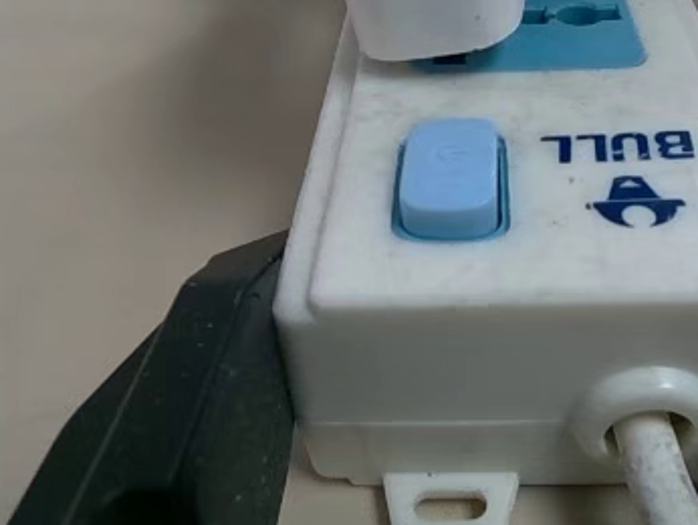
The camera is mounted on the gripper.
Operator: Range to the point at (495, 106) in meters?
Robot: 0.102 m
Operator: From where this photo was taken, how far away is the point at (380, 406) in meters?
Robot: 0.092 m
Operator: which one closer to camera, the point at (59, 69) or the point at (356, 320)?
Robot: The point at (356, 320)
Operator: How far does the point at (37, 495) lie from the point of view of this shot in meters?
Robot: 0.067 m
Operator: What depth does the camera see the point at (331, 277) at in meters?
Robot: 0.084 m
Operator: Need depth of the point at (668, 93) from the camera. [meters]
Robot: 0.101 m
